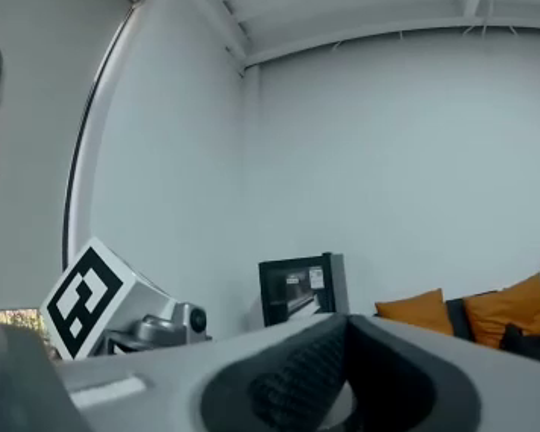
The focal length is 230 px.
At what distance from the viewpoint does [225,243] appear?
1.584 m

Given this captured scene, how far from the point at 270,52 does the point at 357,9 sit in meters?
0.827

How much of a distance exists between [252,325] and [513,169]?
2.179m

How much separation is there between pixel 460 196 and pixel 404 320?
0.872m

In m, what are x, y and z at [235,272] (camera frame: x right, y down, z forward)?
(-0.243, 0.385, 1.639)

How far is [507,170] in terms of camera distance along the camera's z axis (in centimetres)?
95.6

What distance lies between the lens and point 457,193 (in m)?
1.125

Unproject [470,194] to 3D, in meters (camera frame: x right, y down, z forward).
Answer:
(1.257, -0.126, 1.078)

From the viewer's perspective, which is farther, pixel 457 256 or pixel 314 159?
pixel 314 159

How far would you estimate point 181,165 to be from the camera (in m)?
1.320

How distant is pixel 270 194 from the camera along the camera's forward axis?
175.8 centimetres

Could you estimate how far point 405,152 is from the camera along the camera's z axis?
4.340 feet

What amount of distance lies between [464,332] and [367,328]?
1451 millimetres

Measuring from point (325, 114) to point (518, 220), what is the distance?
5.285ft

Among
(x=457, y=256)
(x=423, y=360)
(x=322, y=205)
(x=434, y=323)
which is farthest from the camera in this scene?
(x=322, y=205)

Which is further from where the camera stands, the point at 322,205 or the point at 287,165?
the point at 287,165

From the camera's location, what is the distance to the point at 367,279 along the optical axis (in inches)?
53.01

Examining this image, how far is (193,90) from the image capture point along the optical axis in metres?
1.416

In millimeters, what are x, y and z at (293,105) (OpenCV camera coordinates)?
(155, -913, 1793)

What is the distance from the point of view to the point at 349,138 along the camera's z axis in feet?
5.015

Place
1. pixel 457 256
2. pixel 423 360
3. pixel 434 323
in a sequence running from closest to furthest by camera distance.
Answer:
1. pixel 423 360
2. pixel 434 323
3. pixel 457 256

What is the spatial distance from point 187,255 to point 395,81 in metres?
1.868

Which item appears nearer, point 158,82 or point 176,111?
point 158,82
